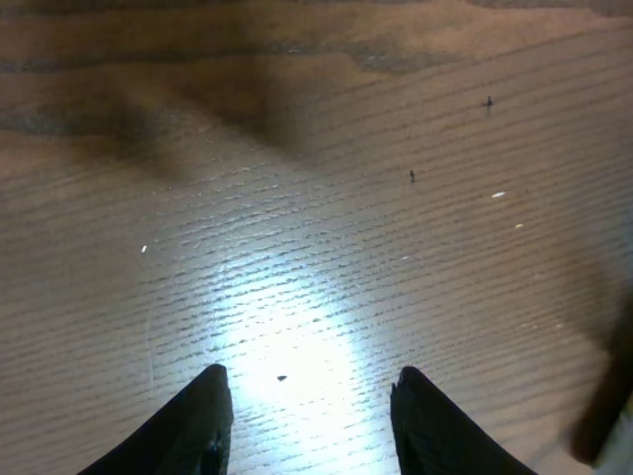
<question>depth of pixel <58, 190>
[A] 0.13 m
[B] 0.19 m</question>
<answer>[A]</answer>
<question>Is pixel <168, 359> at a shallower depth than pixel <139, 133>?
[A] Yes
[B] No</question>
<answer>[B]</answer>
<question>What distance separates pixel <268, 425> from pixel <110, 366>?
[A] 0.12 m
[B] 0.07 m</question>
<answer>[B]</answer>
<question>need distance pixel <168, 359> to pixel <537, 436>
[A] 0.09 m
[B] 0.19 m</question>
<answer>[B]</answer>
<question>Estimate how far from the lens pixel <110, 366> is.
[A] 0.23 m
[B] 0.15 m</question>
<answer>[B]</answer>
<question>How much distance separates the camera from pixel <268, 425>?
[A] 0.08 m
[B] 0.18 m</question>
<answer>[B]</answer>
